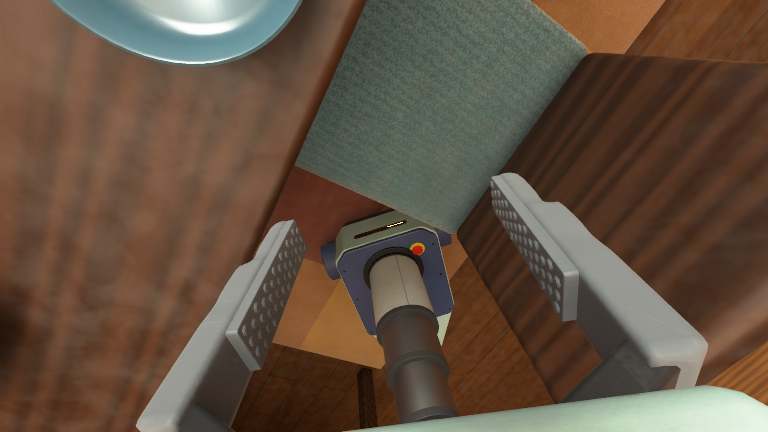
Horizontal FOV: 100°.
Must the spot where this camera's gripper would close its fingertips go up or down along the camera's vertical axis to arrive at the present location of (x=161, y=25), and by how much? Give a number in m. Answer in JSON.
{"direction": "up", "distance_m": 0.131}

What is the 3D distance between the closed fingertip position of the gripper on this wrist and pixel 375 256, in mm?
875

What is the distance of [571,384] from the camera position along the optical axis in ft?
1.276

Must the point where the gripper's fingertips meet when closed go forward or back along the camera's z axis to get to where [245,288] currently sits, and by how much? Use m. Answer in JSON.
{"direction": "back", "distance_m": 0.037}

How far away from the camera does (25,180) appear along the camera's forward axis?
11.05 inches

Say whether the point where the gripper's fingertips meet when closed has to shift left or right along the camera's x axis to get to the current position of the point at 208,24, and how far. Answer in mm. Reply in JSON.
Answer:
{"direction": "left", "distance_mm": 129}

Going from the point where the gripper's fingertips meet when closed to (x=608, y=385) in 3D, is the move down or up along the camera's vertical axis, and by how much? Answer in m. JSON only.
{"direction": "down", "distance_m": 0.028}

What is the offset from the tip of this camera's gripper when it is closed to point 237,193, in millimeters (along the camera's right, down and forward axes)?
(-145, -21, 175)

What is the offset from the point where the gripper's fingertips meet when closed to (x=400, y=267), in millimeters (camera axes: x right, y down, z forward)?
(44, 150, 804)

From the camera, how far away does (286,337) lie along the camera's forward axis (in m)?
1.436

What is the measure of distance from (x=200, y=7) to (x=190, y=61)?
4.9 centimetres

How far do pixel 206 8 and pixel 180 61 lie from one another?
5.0 centimetres

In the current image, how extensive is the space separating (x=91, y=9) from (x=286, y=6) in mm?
119

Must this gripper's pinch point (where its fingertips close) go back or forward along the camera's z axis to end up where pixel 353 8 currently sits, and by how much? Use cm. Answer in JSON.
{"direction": "forward", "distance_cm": 11.6}

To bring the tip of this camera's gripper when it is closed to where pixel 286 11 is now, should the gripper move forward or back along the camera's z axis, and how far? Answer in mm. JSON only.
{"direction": "forward", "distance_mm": 71}

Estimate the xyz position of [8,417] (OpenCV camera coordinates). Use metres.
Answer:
(-0.486, 0.261, 0.418)

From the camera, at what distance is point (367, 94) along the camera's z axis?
58.5 cm

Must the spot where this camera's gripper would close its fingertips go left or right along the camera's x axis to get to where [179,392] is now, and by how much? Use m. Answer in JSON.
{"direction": "left", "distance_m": 0.048}

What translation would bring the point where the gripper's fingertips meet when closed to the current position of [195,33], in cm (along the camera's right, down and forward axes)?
(-13.7, -12.9, 9.4)

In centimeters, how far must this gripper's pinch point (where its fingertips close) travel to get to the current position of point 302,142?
19.6
